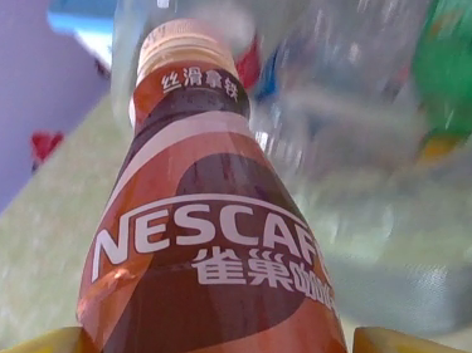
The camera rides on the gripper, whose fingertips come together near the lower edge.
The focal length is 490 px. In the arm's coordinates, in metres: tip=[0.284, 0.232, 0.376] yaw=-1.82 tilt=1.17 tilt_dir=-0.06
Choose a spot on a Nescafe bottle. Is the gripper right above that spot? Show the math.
Nescafe bottle: pixel (189, 234)
Where the gripper would land: (226, 350)
Error right in the image ≈ 0.003 m
Error up in the image ≈ 0.014 m
Image right, in the arm's axes = (cos(yaw), sin(yaw)) = (cos(-1.82), sin(-1.82)) = (-0.247, -0.969)
Image up, in the arm's axes = (-sin(yaw), cos(yaw)) = (0.969, -0.247)
Move = error right * image right + error up * image up = 0.003 * (-0.247, -0.969) + 0.014 * (0.969, -0.247) = (0.013, -0.006) m
Goal = tip + move = (0.284, 0.232) + (0.013, -0.006) = (0.297, 0.226) m
Length of the move = sqrt(0.013^2 + (-0.006)^2) = 0.014 m
Lined up (within 0.02 m)? 0.014 < 0.02, so yes
